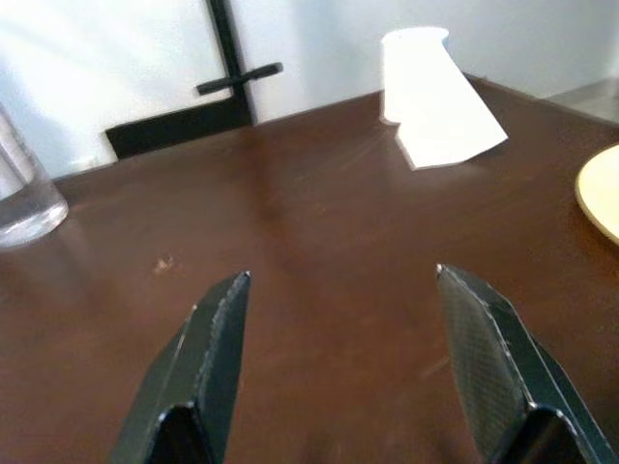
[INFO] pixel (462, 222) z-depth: 12 inches
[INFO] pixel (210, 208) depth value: 15 inches
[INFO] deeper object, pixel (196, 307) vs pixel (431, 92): pixel (431, 92)
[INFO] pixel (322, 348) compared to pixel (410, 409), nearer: pixel (410, 409)
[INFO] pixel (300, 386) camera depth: 8 inches
